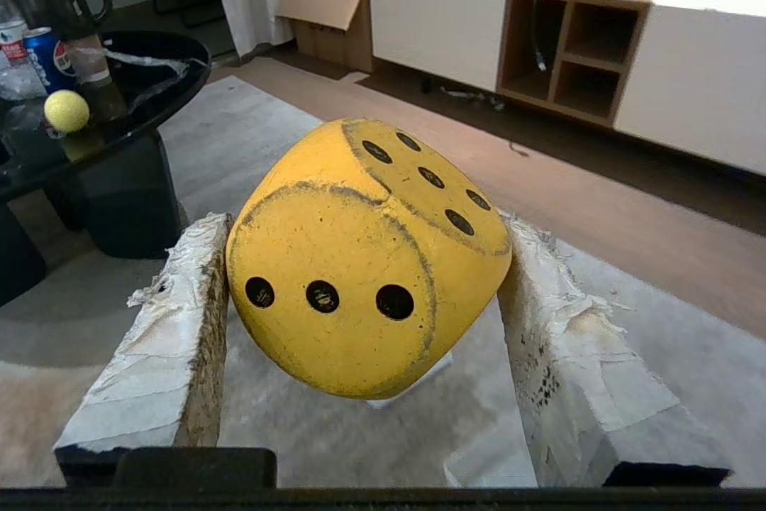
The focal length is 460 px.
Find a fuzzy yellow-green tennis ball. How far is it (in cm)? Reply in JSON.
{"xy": [66, 111], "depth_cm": 71.6}
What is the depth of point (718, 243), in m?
0.993
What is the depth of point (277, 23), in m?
2.114
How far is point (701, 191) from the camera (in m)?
1.122
